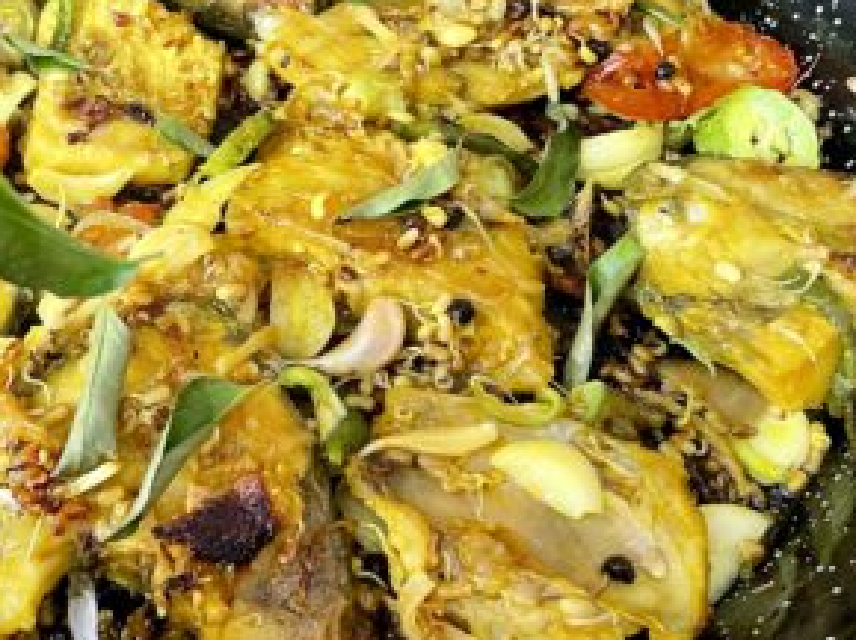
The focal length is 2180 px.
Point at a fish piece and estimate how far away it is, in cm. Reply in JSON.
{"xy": [531, 549], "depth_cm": 47.8}
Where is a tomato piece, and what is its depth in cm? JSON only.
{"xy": [688, 72], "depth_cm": 56.8}
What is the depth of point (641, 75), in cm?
56.7
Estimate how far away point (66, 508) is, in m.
0.475
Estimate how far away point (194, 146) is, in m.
0.557
